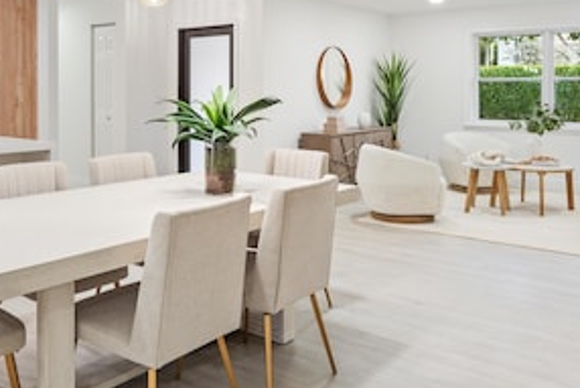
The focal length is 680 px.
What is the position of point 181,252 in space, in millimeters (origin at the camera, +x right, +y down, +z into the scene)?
(-358, 187, 2226)

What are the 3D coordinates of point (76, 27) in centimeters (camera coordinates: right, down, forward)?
(-270, -209, 816)

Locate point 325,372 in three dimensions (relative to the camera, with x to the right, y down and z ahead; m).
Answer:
(0.15, 0.78, 3.18)

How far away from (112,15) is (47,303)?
6202 millimetres

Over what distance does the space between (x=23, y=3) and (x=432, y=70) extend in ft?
17.6

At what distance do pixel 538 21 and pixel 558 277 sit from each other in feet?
14.8

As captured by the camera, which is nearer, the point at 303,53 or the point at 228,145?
the point at 228,145

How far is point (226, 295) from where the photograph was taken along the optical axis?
2488 millimetres

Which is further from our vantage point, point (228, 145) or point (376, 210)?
point (376, 210)

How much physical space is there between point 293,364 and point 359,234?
2708 mm

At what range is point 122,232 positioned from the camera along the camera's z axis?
8.10 ft

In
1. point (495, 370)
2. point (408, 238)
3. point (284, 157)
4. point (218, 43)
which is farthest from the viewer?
point (218, 43)

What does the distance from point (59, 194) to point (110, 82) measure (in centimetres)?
510

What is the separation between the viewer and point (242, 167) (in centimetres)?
724

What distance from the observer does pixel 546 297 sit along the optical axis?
4.33 m

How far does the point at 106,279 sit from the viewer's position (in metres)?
3.56

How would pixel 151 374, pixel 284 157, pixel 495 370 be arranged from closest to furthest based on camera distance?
pixel 151 374 < pixel 495 370 < pixel 284 157

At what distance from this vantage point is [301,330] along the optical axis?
3.68 m

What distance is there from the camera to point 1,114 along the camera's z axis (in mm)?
5959

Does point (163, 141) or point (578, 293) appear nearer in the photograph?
point (578, 293)

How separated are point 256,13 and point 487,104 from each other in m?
3.62

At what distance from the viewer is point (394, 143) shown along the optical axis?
29.2 feet

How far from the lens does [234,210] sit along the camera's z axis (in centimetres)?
238
